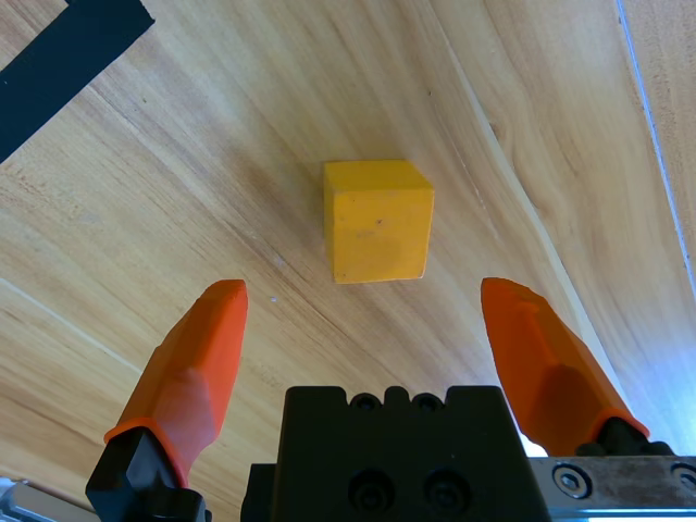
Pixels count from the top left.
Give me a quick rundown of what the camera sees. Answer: A yellow cube sits on a light wood-grain surface, ahead of a black gripper with two orange fingertips. There's a strip of black material at the upper left and a thin bluish line along the right side.
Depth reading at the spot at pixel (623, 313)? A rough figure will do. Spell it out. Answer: Eleven inches
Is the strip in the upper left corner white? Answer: No, the strip in the upper left corner is black.
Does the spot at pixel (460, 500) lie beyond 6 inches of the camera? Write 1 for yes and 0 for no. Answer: 0
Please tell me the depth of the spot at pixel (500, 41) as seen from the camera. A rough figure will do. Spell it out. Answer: Seven inches
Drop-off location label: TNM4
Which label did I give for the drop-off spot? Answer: The drop-off label is TNM4.
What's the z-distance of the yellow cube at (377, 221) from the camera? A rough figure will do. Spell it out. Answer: Six inches
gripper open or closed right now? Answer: The gripper is open, with its two fingers spread well apart.
